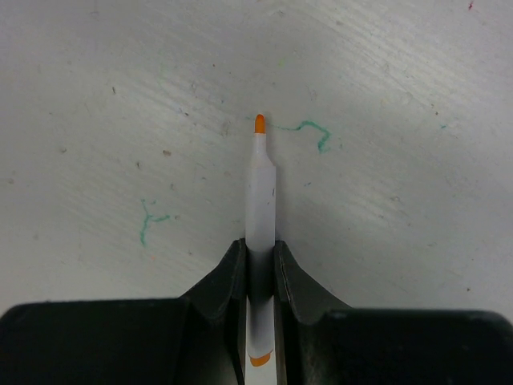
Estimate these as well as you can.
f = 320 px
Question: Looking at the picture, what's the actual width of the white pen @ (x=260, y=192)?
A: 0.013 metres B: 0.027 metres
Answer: A

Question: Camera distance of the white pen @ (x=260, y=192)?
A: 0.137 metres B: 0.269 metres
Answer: A

